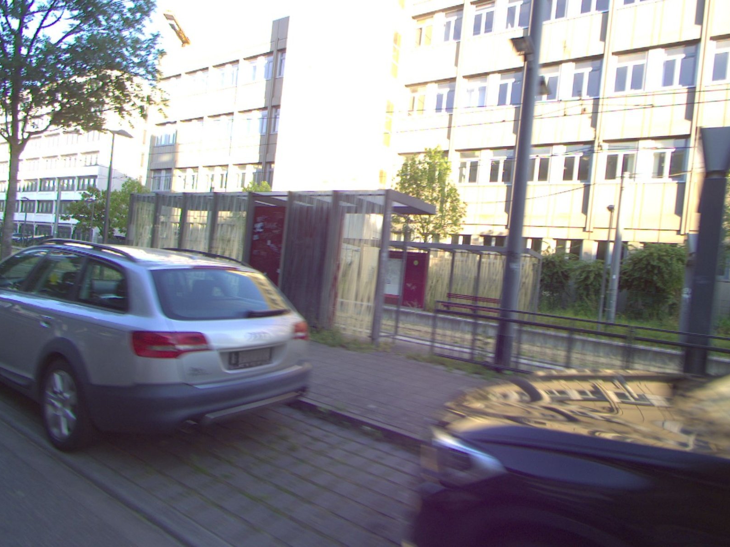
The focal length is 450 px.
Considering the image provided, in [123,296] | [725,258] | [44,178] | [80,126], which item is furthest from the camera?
[44,178]

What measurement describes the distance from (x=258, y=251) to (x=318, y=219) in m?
1.79

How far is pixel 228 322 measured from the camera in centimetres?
337

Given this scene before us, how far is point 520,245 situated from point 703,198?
7.60 feet

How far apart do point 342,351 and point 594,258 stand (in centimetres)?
2110

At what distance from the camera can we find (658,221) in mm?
22047

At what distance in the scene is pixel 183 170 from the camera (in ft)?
153

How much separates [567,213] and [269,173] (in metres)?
24.9

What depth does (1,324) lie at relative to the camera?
3942mm

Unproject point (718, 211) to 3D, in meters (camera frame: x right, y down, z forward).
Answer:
(4.31, -0.73, 5.25)

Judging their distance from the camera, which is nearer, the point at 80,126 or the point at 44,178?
the point at 80,126

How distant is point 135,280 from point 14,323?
1.32 m

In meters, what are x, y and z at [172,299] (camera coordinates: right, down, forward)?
(-1.39, 0.19, 3.35)

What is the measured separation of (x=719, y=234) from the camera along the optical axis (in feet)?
17.1

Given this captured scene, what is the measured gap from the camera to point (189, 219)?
1121 cm

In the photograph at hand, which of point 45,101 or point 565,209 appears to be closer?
point 45,101

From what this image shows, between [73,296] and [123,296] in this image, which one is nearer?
[123,296]

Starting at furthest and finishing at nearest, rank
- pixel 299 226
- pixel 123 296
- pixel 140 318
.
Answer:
pixel 299 226
pixel 123 296
pixel 140 318

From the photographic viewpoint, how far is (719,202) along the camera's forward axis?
207 inches

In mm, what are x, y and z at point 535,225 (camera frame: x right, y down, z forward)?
(9901, -2663, 25618)

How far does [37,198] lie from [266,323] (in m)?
83.9

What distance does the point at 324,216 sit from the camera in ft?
29.4

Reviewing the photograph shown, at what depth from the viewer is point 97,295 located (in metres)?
3.58
